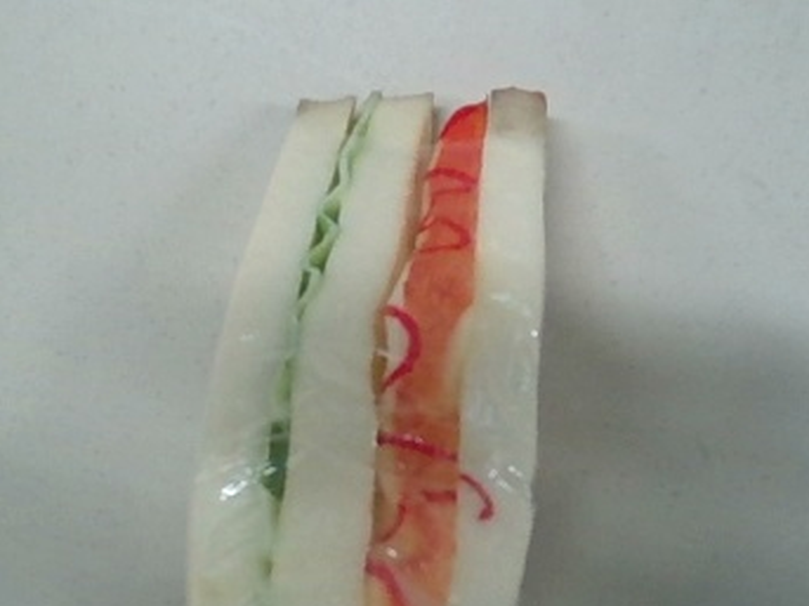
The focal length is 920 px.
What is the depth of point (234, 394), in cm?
12.0
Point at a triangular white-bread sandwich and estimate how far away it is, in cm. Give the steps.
Location: (362, 498)
Edge pixels: (196, 485), (528, 500)
Span in pixels = sqrt((528 - 196)**2 + (500 - 485)**2) = 332 px
Real span ~ 4.2 cm
Depth = focal length * real span / span in pixels = 920 * 4.2 / 332 = 11.6 cm
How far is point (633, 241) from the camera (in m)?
0.193
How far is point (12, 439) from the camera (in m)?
0.215
